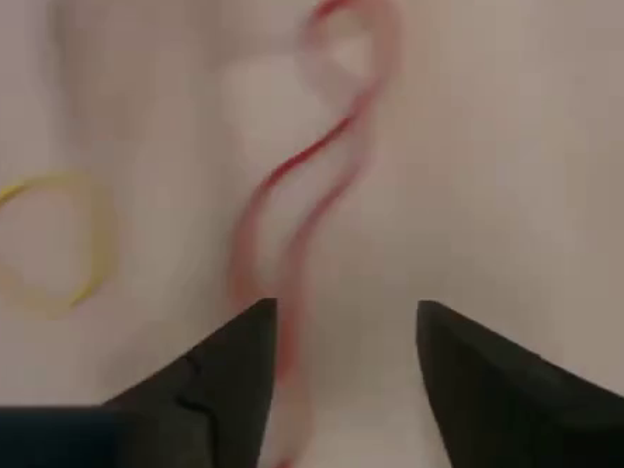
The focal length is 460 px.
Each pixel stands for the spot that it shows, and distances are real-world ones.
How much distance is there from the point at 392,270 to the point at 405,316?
0.014 metres

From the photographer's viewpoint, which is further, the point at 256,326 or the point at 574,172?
the point at 574,172

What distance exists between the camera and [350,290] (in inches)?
5.14

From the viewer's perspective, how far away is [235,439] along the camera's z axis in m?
0.070

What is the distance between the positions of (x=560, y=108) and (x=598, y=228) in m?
0.035

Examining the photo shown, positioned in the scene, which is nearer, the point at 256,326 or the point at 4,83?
the point at 256,326

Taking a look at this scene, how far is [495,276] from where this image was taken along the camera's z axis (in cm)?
12.8

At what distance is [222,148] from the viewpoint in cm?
13.3

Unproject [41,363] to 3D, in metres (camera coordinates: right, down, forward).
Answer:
(-0.081, 0.039, 0.135)

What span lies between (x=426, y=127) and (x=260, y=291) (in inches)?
2.63

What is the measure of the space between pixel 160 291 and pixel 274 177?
4.7 centimetres

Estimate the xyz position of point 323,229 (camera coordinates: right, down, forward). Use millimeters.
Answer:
(3, -1, 131)

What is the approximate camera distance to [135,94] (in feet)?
0.442

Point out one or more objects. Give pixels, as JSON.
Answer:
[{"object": "yellow band", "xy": [7, 236]}, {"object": "red band", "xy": [305, 207]}]

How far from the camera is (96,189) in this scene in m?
0.135

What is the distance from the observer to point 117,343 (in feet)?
0.439

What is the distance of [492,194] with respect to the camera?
129 millimetres
